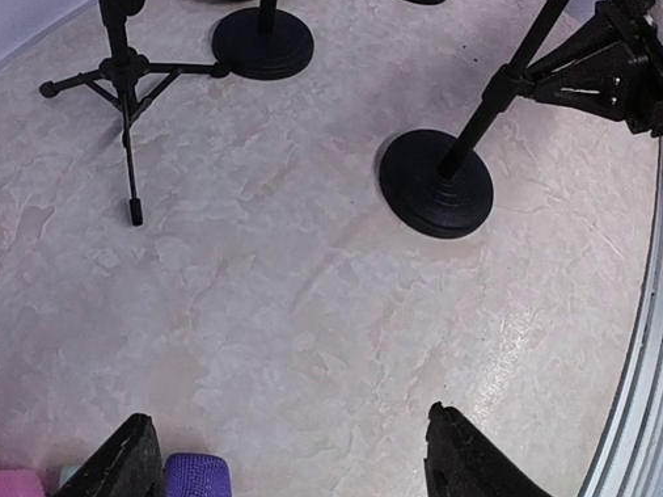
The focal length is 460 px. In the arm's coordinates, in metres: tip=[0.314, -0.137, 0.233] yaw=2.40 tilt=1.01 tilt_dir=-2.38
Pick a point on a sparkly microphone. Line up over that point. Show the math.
Sparkly microphone: pixel (198, 483)
Where the gripper would land: (257, 451)
Error right in the image ≈ -0.036 m
Error up in the image ≈ -0.022 m
Image right, in the arm's axes = (cos(yaw), sin(yaw)) = (cos(2.40), sin(2.40)) = (-0.737, 0.675)
Image up, in the arm's axes = (-sin(yaw), cos(yaw)) = (-0.675, -0.737)
Move = error right * image right + error up * image up = -0.036 * (-0.737, 0.675) + (-0.022) * (-0.675, -0.737) = (0.041, -0.008) m
Target = tip + move = (0.314, -0.137) + (0.041, -0.008) = (0.355, -0.145) m
Distance to move = sqrt(0.041^2 + (-0.008)^2) = 0.042 m
Already lined up (within 0.02 m)? 0.042 >= 0.02, so no
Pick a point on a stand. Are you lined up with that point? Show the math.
Stand: pixel (265, 43)
Where the gripper would land: (257, 451)
Error right in the image ≈ 0.001 m
Error up in the image ≈ 0.379 m
Image right, in the arm's axes = (cos(yaw), sin(yaw)) = (cos(2.40), sin(2.40)) = (-0.737, 0.675)
Image up, in the arm's axes = (-sin(yaw), cos(yaw)) = (-0.675, -0.737)
Move = error right * image right + error up * image up = 0.001 * (-0.737, 0.675) + 0.379 * (-0.675, -0.737) = (-0.257, -0.279) m
Target = tip + move = (0.314, -0.137) + (-0.257, -0.279) = (0.057, -0.416) m
Distance to move = sqrt((-0.257)^2 + (-0.279)^2) = 0.379 m
Lined up (within 0.02 m)? 0.379 >= 0.02, so no
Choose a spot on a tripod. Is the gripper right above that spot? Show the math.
Tripod: pixel (122, 0)
Where the gripper would land: (257, 451)
Error right in the image ≈ -0.103 m
Error up in the image ≈ 0.259 m
Image right, in the arm's axes = (cos(yaw), sin(yaw)) = (cos(2.40), sin(2.40)) = (-0.737, 0.675)
Image up, in the arm's axes = (-sin(yaw), cos(yaw)) = (-0.675, -0.737)
Move = error right * image right + error up * image up = -0.103 * (-0.737, 0.675) + 0.259 * (-0.675, -0.737) = (-0.099, -0.260) m
Target = tip + move = (0.314, -0.137) + (-0.099, -0.260) = (0.215, -0.397) m
Distance to move = sqrt((-0.099)^2 + (-0.260)^2) = 0.278 m
Lined up (within 0.02 m)? 0.278 >= 0.02, so no
